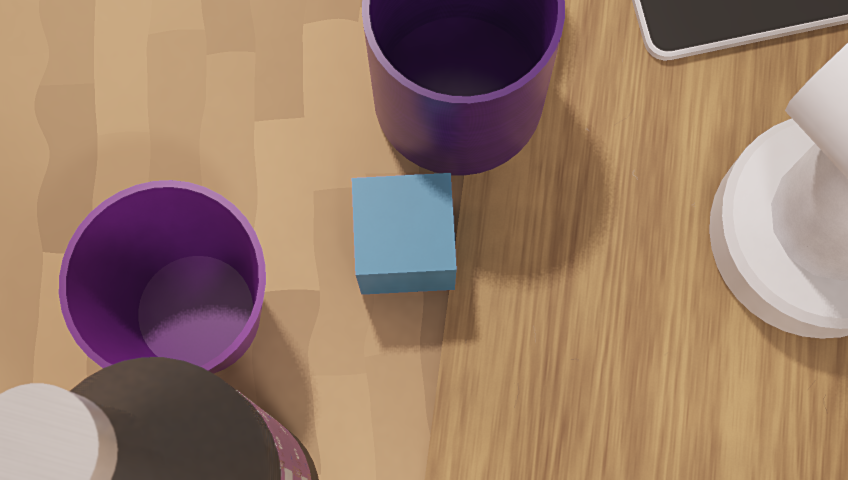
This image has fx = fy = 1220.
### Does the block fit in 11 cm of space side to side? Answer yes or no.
yes

